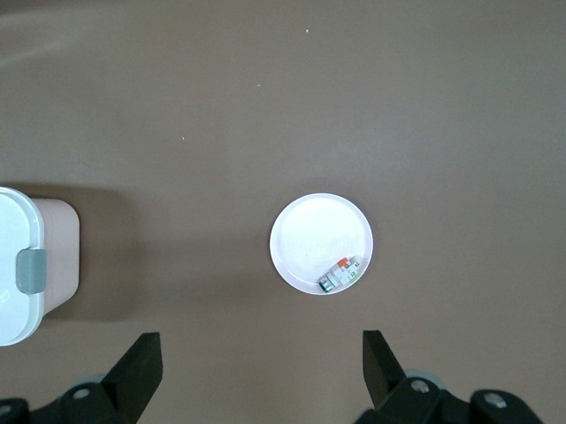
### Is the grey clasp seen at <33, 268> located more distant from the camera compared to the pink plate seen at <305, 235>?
no

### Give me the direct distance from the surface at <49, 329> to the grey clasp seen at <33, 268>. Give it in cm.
around 24.3 cm

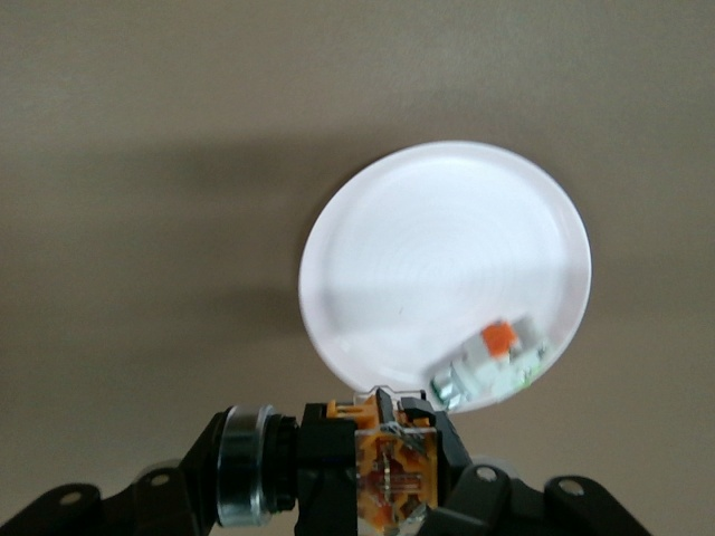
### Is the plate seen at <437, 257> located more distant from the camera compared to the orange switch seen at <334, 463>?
yes

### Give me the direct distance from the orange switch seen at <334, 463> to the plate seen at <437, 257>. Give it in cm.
around 18.2 cm

